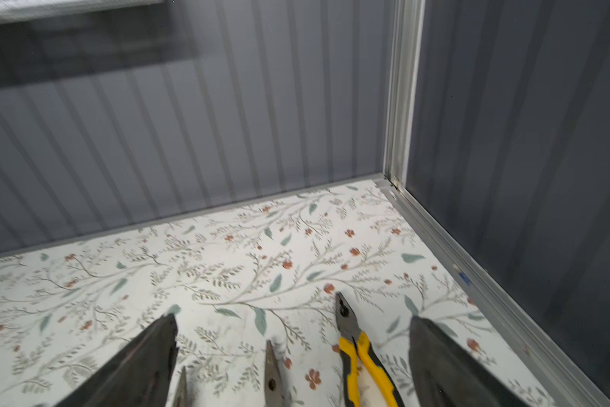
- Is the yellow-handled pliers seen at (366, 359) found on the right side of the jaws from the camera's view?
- yes
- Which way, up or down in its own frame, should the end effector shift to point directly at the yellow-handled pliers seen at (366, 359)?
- down
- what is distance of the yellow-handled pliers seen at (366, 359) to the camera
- about 0.263 m
